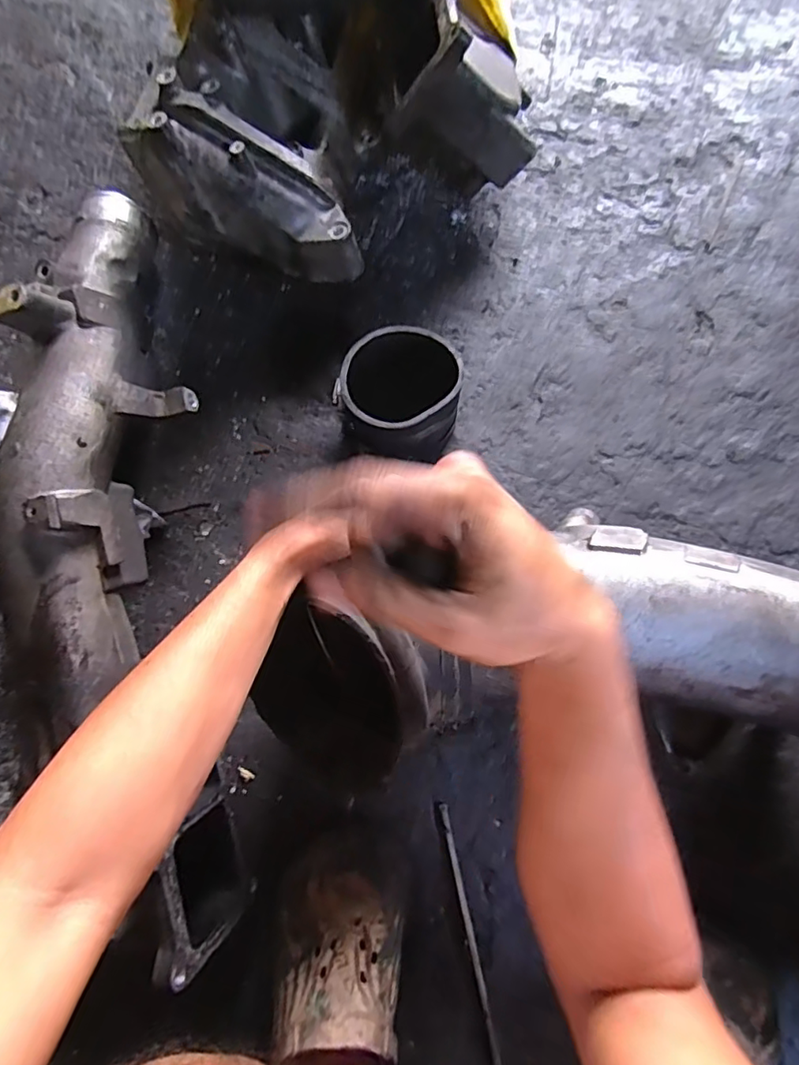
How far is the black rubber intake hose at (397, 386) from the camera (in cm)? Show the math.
Opposite edges: (397, 325), (397, 459)
True span ~ 15.0 cm
Span in the image = 459 - 325 = 134 px
Focal length ~ 560 px
Distance from the camera = focal length * true span / span in the image = 560 * 15.0 / 134 = 62.7 cm
